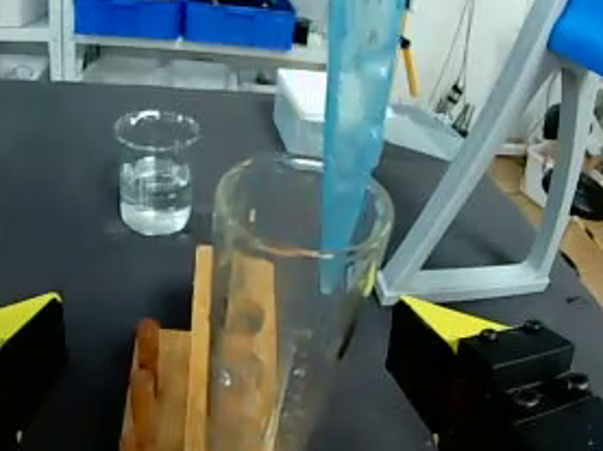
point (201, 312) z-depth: 19 cm
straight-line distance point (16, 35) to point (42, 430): 180 cm
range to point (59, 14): 144 cm
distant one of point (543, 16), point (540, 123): point (540, 123)
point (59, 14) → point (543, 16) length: 175 cm
